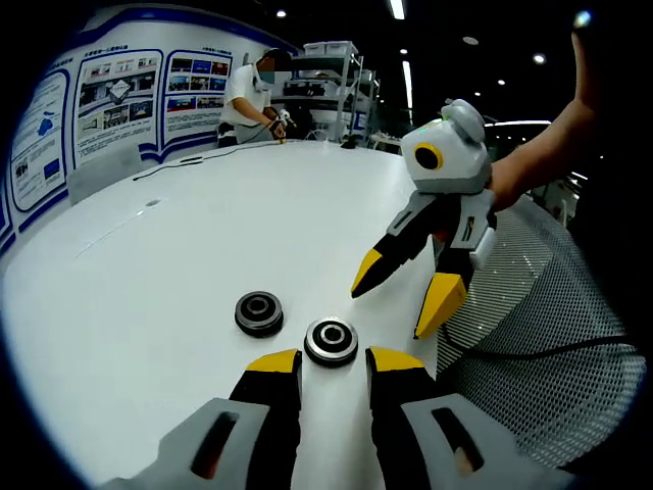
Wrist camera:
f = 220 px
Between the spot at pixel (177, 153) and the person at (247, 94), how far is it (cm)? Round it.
129cm
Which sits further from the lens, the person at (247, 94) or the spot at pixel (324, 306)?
the person at (247, 94)
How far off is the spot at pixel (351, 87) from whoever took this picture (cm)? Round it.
232cm
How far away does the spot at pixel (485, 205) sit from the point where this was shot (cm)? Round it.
14cm
